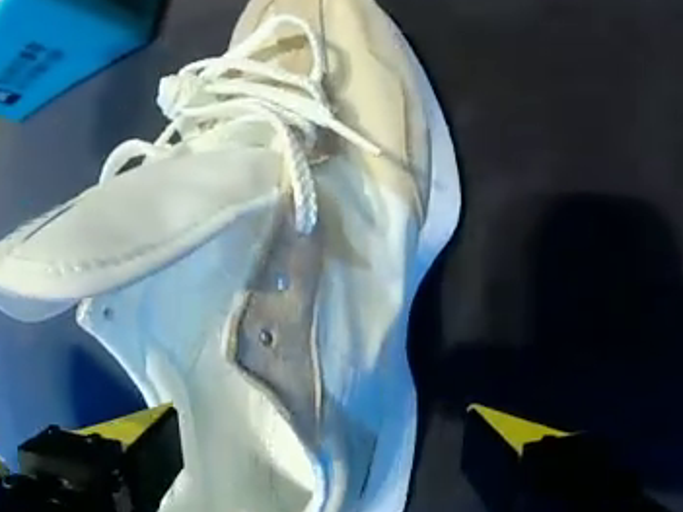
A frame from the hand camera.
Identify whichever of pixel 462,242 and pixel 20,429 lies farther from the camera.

My answer is pixel 20,429.

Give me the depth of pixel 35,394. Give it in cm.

I'd estimate 41.2 cm.

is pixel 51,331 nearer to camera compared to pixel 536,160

No

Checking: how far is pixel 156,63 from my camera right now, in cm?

I'd estimate 29.1 cm.

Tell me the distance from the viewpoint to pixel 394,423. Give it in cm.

Somewhere near 17.1 cm.

